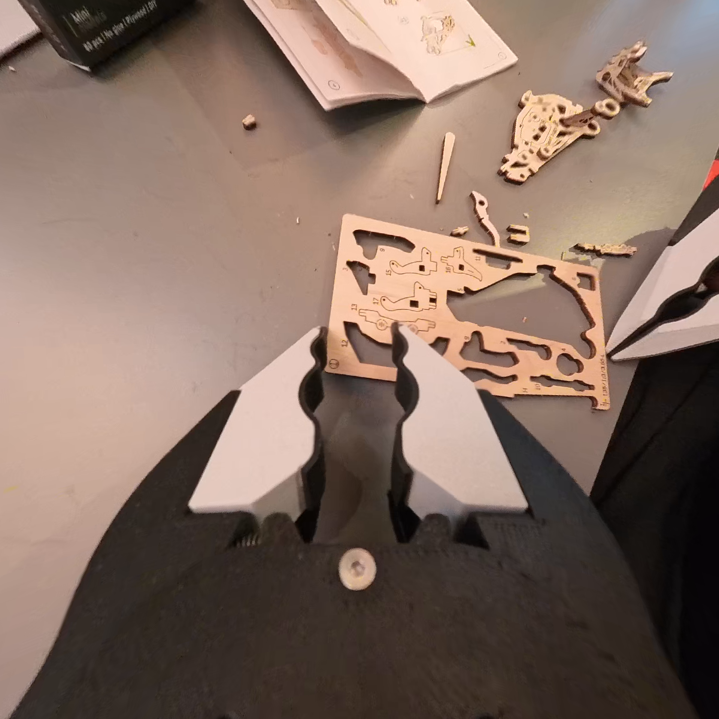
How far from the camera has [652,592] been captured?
0.540ft

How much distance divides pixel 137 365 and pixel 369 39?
0.666 ft

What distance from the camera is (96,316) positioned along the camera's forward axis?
0.143m

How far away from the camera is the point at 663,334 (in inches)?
6.39

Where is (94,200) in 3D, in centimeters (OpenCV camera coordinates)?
(-13.6, -8.2, 15.4)

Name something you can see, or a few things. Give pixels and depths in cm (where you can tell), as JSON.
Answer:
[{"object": "open instruction booklet", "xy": [389, 50]}, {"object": "thin pointed stick", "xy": [443, 167], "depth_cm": 19.1}, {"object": "counter", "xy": [155, 233], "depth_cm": 15.6}, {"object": "black box", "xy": [109, 31], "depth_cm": 15.9}, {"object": "partly assembled wooden model", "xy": [545, 136], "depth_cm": 21.1}, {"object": "plywood parts sheet", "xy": [459, 311], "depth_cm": 17.6}]

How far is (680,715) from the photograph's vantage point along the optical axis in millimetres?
39

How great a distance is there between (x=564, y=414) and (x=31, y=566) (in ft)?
0.848

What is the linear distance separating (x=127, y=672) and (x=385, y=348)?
5.52 inches

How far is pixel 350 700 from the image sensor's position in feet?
0.122

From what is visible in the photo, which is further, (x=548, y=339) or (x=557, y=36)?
(x=557, y=36)

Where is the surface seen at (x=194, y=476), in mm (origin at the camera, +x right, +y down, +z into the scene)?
(-37, 26, 68)

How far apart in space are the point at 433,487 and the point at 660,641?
215mm

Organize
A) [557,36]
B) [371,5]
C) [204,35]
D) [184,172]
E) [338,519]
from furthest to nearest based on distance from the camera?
[557,36]
[371,5]
[204,35]
[184,172]
[338,519]

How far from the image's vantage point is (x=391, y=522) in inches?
5.70

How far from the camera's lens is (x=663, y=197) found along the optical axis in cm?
22.3

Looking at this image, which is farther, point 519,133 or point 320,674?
point 519,133

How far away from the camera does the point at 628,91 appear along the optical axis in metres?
0.225
